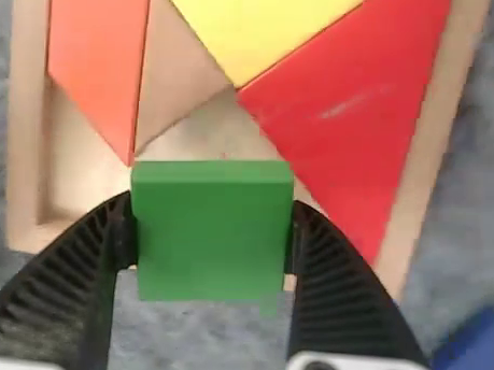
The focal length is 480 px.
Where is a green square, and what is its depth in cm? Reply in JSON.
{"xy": [212, 227], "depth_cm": 11.7}
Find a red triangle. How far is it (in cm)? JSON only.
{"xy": [362, 113], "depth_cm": 13.3}
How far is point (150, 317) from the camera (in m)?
0.164
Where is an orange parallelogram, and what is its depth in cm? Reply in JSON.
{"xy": [100, 39], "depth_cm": 13.3}
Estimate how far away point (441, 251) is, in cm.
15.3
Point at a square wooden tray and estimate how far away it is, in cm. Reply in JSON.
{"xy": [29, 94], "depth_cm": 14.0}
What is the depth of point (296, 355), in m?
0.076
